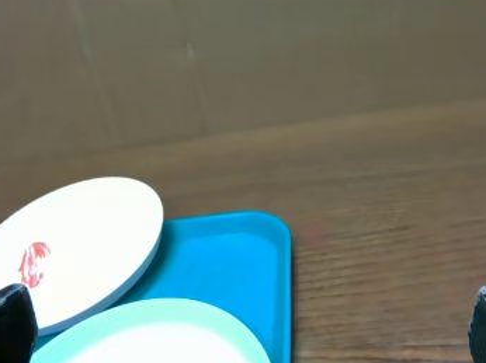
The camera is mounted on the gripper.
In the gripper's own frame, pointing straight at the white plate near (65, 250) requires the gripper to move down.
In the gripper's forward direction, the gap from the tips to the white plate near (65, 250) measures 11.1 inches.
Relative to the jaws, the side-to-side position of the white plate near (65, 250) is 7.1 inches left.
